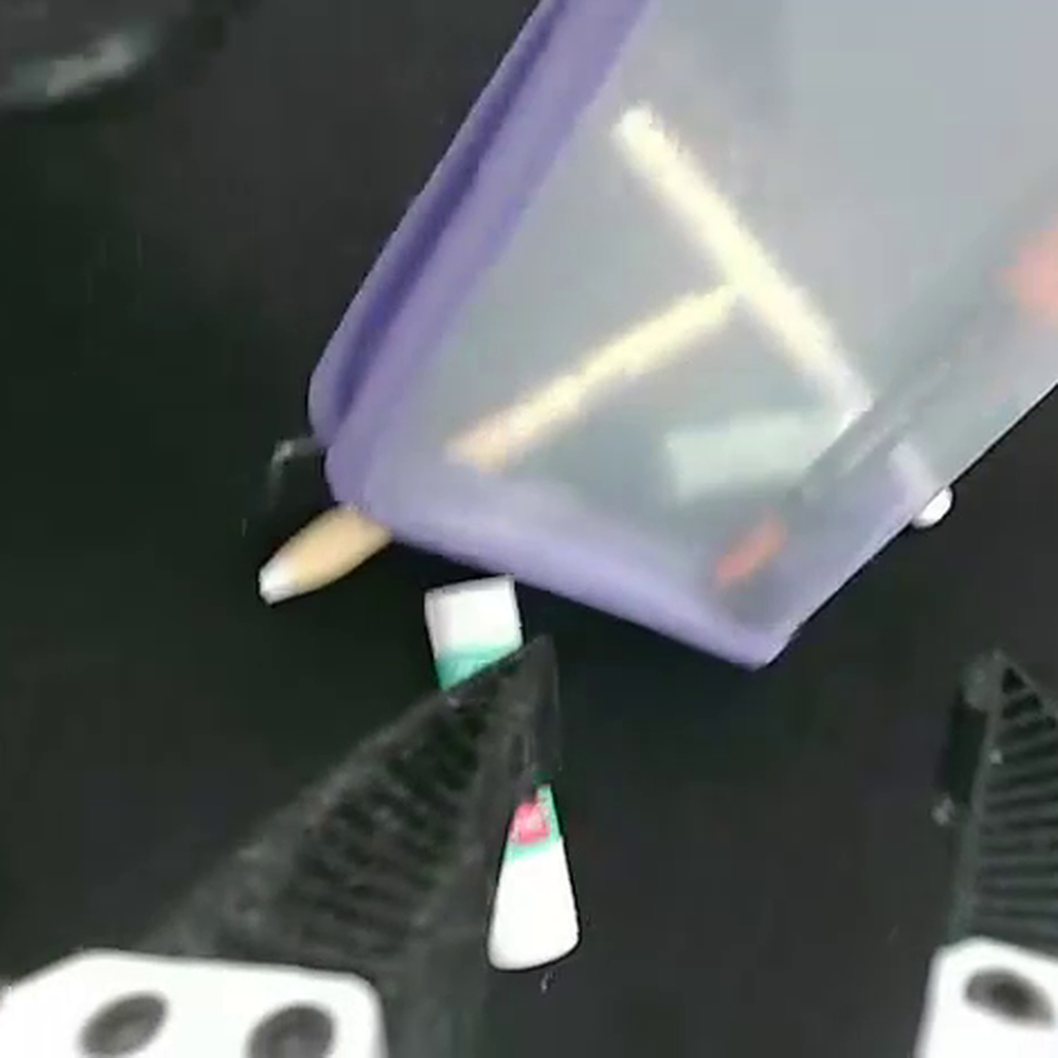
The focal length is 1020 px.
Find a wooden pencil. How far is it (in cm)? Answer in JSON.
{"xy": [324, 553], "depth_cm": 22.0}
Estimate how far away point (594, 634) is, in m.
0.25
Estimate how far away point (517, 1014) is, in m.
0.23
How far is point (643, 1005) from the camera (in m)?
0.25
